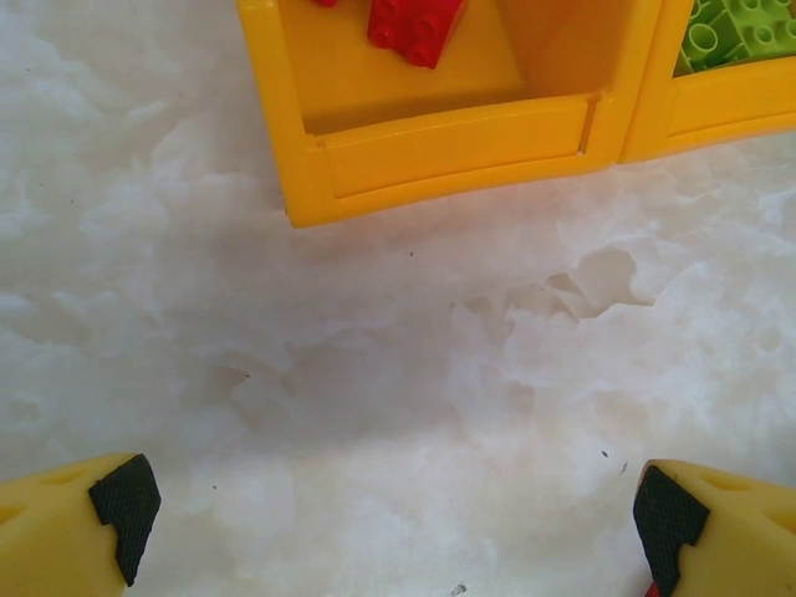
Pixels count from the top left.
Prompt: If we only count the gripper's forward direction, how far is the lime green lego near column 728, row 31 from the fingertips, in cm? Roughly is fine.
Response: approximately 17 centimeters

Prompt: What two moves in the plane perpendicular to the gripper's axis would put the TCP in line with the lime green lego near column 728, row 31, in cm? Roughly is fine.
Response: 14 centimeters right, 9 centimeters up

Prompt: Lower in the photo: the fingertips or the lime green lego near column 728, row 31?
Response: the fingertips

